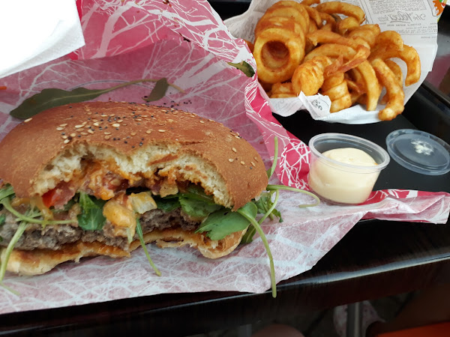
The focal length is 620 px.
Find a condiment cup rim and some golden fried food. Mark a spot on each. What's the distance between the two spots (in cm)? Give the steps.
Condiment cup rim: pixel (350, 144), depth ≈ 49.5 cm
Golden fried food: pixel (391, 90), depth ≈ 52.3 cm
Gap across the image ≈ 6.0 cm
Depth gap = 52.3 - 49.5 = 2.8 cm
Straight-line distance = √(gap across the image² + depth gap²) = √(6.0² + 2.8²) = 6.6 cm
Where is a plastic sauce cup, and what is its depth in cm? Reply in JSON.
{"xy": [344, 173], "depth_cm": 45.0}
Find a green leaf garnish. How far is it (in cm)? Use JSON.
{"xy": [70, 98], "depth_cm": 45.3}
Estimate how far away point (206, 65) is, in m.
0.495
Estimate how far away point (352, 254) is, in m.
0.402
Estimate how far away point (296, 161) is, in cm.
47.4
